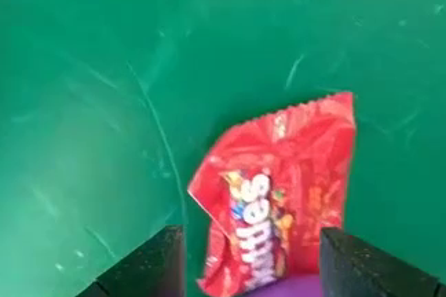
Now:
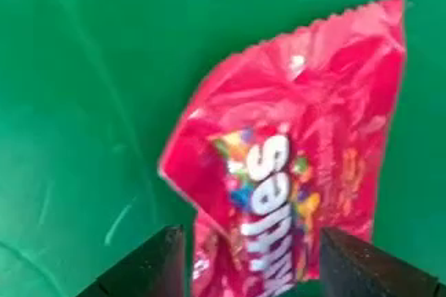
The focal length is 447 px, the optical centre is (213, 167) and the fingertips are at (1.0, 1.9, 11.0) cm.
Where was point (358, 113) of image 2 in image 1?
[320, 164]
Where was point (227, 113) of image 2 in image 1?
[232, 159]
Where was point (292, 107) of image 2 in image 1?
[273, 159]
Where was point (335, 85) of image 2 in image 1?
[303, 147]
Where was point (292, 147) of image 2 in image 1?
[272, 183]
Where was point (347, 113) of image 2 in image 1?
[311, 164]
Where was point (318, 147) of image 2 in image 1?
[291, 185]
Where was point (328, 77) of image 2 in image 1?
[298, 141]
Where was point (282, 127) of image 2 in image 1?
[266, 170]
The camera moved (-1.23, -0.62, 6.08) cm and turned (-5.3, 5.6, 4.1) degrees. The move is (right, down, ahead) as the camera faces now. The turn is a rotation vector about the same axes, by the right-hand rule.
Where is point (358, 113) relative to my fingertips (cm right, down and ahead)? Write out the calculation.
In image 1: (320, 164)
Lens distortion: small
With the camera's turn undone = (320, 164) rotated by (5.3, -5.6, -4.1) degrees = (273, 117)
Disparity in x = 273 - 358 = -85 px
Pixels from centre = 273 - 213 = 60 px
Depth = (focal length * move right - pixels from centre * move ahead) / disparity = (447 * (-1.23) - 60 * 6.08) / (-85) = (-549.81 - 364.8) / (-85) = -914.61 / (-85) = 10.8 cm
Right of the camera = (x - centre x) * depth / focal length = (358 - 213) * 10.8 / 447 = 3.5 cm
Down from the camera = (y - centre y) * depth / focal length = (113 - 167) * 10.8 / 447 = -1.3 cm
Offset = (right, down, depth) - fingertips = (3.5, -1.3, 10.8) - (1.0, 1.9, 11.0) = (2.5, -3.2, -0.2) cm
If I closed now, would that point be between the fingertips? no
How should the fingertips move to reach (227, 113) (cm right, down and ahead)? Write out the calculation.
In image 1: (232, 159)
Lens distortion: small
With the camera's turn undone = (232, 159) rotated by (5.3, -5.6, -4.1) degrees = (186, 118)
Disparity in x = 186 - 227 = -41 px
Pixels from centre = 186 - 213 = -27 px
Depth = (focal length * move right - pixels from centre * move ahead) / disparity = (447 * (-1.23) - (-27) * 6.08) / (-41) = (-549.81 - (-164.16)) / (-41) = -385.65 / (-41) = 9.4 cm
Right of the camera = (x - centre x) * depth / focal length = (227 - 213) * 9.4 / 447 = 0.3 cm
Down from the camera = (y - centre y) * depth / focal length = (113 - 167) * 9.4 / 447 = -1.1 cm
Offset = (right, down, depth) - fingertips = (0.3, -1.1, 9.4) - (1.0, 1.9, 11.0) = (-0.7, -3.0, -1.6) cm
If I closed now, would that point be between the fingertips? no
